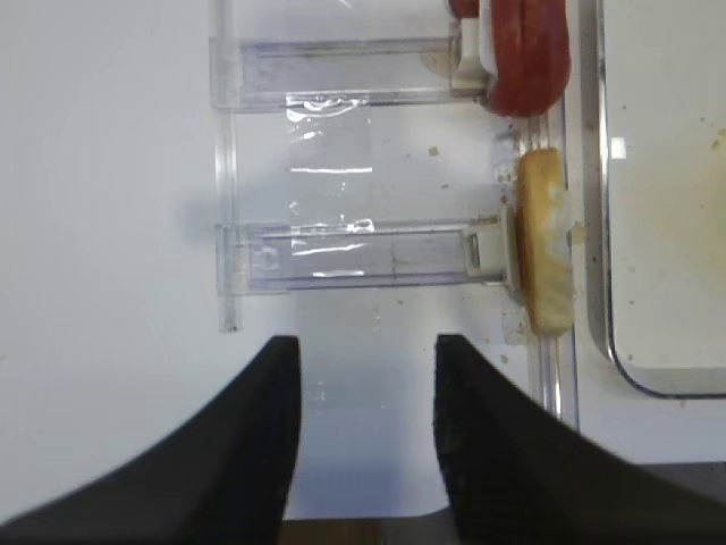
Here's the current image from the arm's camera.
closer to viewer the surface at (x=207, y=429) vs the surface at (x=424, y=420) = surface at (x=207, y=429)
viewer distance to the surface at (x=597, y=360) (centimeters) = 29.8
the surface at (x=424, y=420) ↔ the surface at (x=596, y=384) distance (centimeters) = 9.3
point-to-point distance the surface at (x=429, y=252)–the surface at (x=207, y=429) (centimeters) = 23.1
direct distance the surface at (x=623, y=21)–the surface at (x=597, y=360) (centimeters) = 18.2
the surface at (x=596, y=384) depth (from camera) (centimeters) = 29.8
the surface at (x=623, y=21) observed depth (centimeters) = 29.9
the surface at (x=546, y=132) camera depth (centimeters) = 30.1
